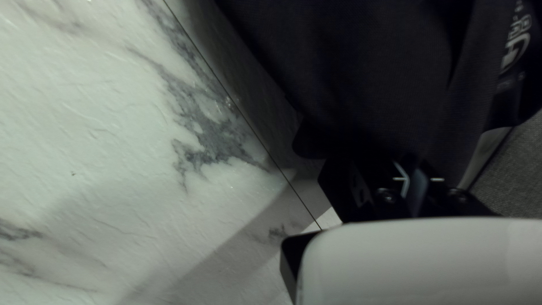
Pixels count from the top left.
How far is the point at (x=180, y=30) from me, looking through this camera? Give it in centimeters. around 14.5 centimeters
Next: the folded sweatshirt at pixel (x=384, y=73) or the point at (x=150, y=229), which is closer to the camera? the folded sweatshirt at pixel (x=384, y=73)
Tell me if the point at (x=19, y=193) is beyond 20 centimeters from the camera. no
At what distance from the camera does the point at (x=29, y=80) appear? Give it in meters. around 0.129 meters
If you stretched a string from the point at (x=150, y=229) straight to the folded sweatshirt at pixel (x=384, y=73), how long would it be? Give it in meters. around 0.150 meters
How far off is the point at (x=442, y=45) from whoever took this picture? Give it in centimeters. around 12.8 centimeters
